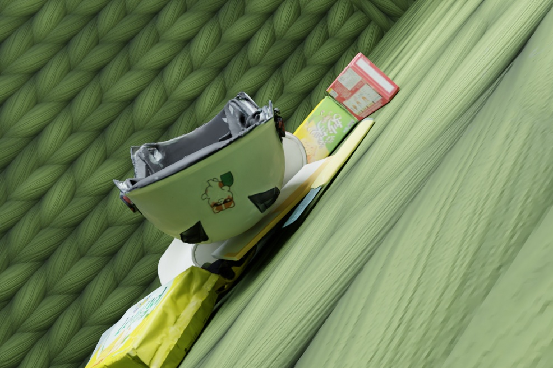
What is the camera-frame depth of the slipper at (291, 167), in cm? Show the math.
Edge pixels: (300, 142), (198, 265)
Actual span across the view ≈ 26.5 cm
Apparent span = √((300 - 198)² + (265 - 142)²) = 160 px
Focal length ≈ 510 px
Depth = focal length · actual span / apparent span = 510 · 26.5 / 160 = 84.5 cm
